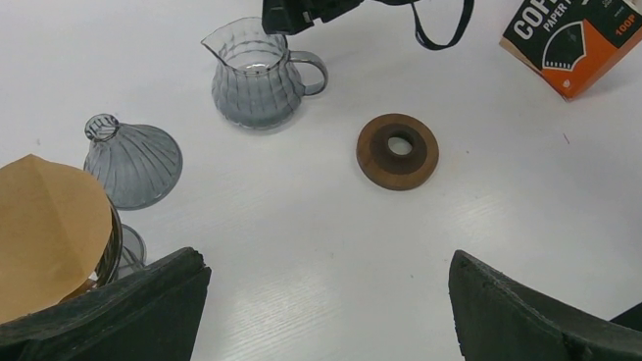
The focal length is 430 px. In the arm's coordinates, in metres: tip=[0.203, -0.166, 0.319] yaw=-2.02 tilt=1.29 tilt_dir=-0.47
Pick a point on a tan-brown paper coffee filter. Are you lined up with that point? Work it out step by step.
Tan-brown paper coffee filter: at (14, 237)
Where the gripper would land if it went straight down: (310, 342)
Error right in the image: about -0.186 m
Error up in the image: about 0.038 m
Image right, in the arm's axes = (cos(yaw), sin(yaw)) = (cos(-2.02), sin(-2.02)) = (-0.434, -0.901)
Image up, in the arm's axes = (-sin(yaw), cos(yaw)) = (0.901, -0.434)
Move = error right * image right + error up * image up = -0.186 * (-0.434, -0.901) + 0.038 * (0.901, -0.434) = (0.115, 0.151) m
New position = tip + move = (0.203, -0.166) + (0.115, 0.151) = (0.318, -0.015) m
Length of the move = sqrt(0.115^2 + 0.151^2) = 0.190 m
Lined up (within 0.02 m)? 0.190 >= 0.02, so no
